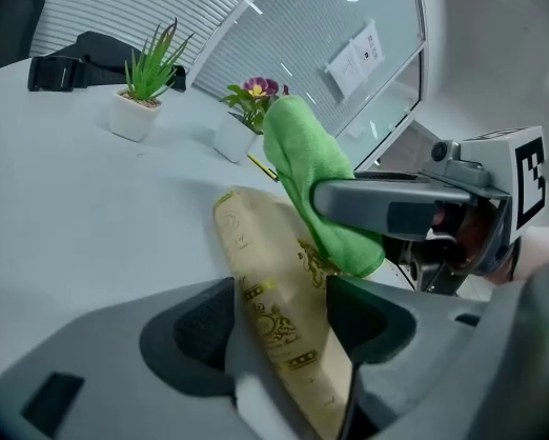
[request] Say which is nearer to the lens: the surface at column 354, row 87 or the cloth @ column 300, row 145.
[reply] The cloth @ column 300, row 145 is the nearer one.
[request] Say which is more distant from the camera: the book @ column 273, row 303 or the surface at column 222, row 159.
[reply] It's the surface at column 222, row 159.
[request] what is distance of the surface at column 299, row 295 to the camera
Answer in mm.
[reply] The camera is 97 mm from the surface at column 299, row 295.
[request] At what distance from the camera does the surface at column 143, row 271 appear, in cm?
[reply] 8 cm from the camera.
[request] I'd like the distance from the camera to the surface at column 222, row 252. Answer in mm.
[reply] Roughly 134 mm.
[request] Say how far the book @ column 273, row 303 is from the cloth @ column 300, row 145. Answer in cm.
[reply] It's about 10 cm.
